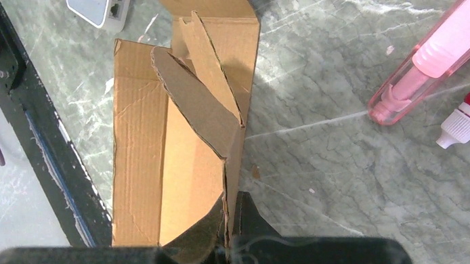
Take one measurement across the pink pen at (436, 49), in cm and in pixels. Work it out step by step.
Real size ≈ 2.4 cm
Endpoints: (425, 37), (455, 70)
Size in pixels = √((455 − 425)² + (70 − 37)²) = 45 px
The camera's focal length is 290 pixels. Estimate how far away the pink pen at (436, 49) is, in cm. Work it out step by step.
Distance from the camera = focal length × real size / size in pixels = 290 × 2.4 / 45 = 15.5 cm
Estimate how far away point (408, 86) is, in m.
0.168
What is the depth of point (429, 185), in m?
0.182
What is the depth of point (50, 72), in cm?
38.5
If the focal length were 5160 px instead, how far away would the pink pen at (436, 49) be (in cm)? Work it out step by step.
Distance from the camera = focal length × real size / size in pixels = 5160 × 2.4 / 45 = 275.2 cm
